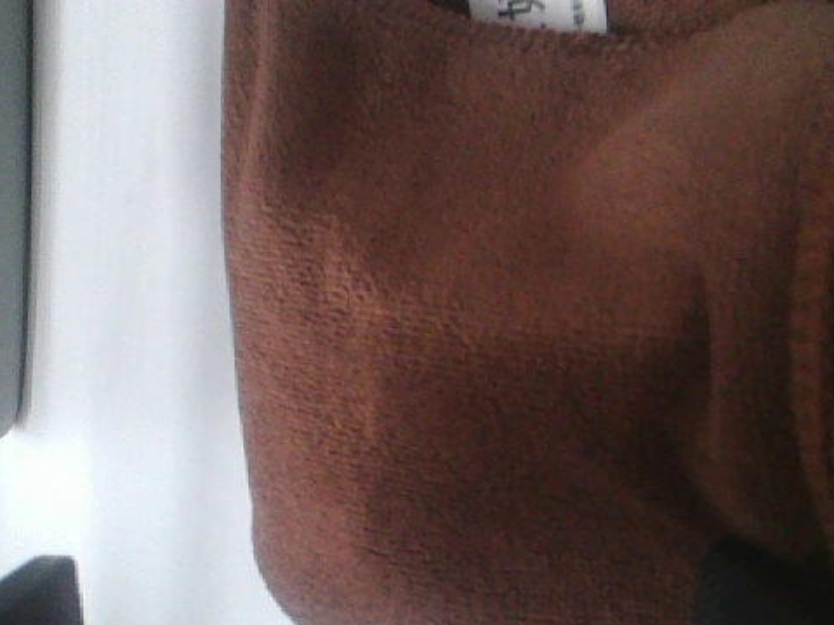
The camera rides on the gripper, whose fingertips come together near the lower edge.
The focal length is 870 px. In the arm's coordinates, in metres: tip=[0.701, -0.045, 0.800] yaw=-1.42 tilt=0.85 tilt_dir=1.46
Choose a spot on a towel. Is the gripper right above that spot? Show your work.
Towel: pixel (525, 348)
Spot straight below the gripper: (503, 566)
Offset right in the image ≈ 0.000 m
Offset up in the image ≈ 0.034 m
Image right, in the arm's axes = (cos(yaw), sin(yaw)) = (cos(-1.42), sin(-1.42)) = (0.150, -0.989)
Image up, in the arm's axes = (-sin(yaw), cos(yaw)) = (0.989, 0.150)
Move = offset right * image right + offset up * image up = 0.000 * (0.150, -0.989) + 0.034 * (0.989, 0.150) = (0.034, 0.005) m
New position = tip + move = (0.701, -0.045) + (0.034, 0.005) = (0.735, -0.040) m
Distance to move = sqrt(0.034^2 + 0.005^2) = 0.034 m
Lined up (within 0.02 m)? 0.034 >= 0.02, so no
